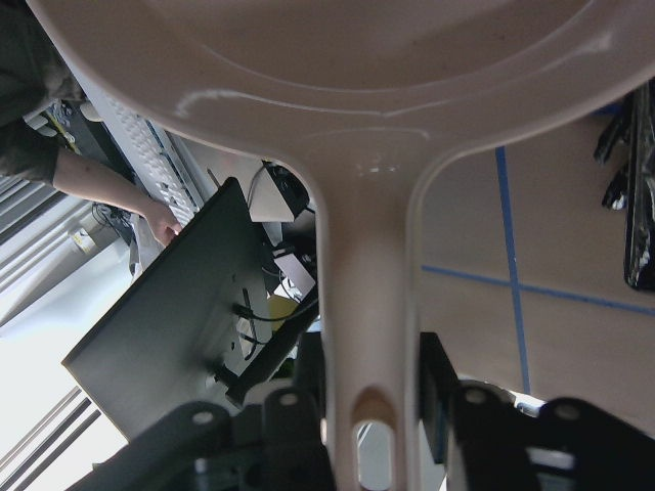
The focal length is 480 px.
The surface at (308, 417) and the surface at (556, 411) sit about 5.3 cm from each other.
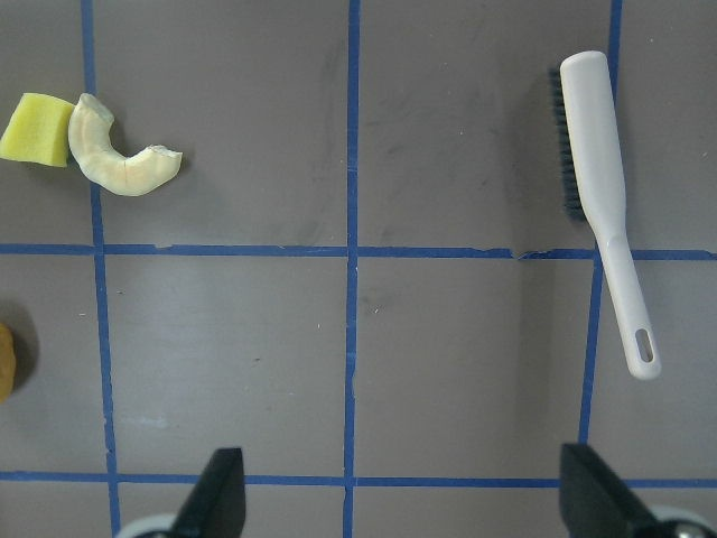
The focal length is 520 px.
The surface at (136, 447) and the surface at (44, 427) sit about 9.6 cm from each other.
